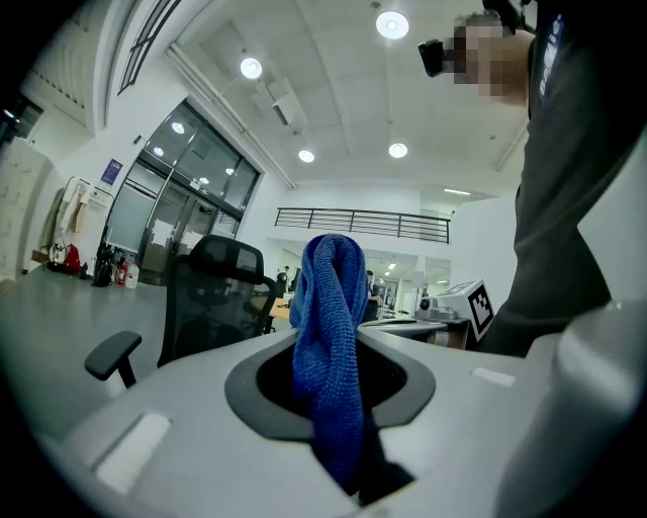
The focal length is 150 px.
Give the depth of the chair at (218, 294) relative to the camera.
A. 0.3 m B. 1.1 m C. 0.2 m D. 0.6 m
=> D
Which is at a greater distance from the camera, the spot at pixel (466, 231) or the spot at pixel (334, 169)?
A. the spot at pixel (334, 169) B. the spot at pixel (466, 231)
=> A
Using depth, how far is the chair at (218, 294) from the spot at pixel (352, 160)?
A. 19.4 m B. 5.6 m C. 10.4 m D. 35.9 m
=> B
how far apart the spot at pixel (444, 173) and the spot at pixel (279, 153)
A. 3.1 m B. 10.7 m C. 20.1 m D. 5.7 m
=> D
